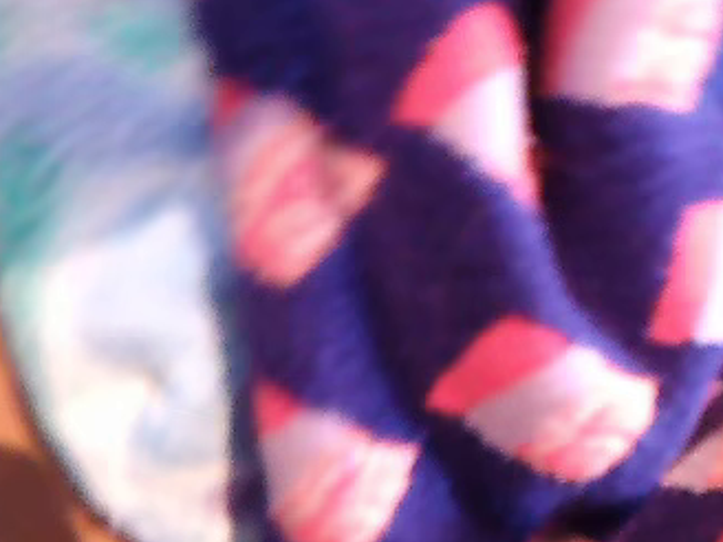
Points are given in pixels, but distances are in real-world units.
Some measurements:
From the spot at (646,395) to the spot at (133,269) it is 61 mm.
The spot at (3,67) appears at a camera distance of 124 mm.
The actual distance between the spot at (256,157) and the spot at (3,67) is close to 32 mm.
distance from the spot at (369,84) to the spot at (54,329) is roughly 47 mm
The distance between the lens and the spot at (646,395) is 109 mm.
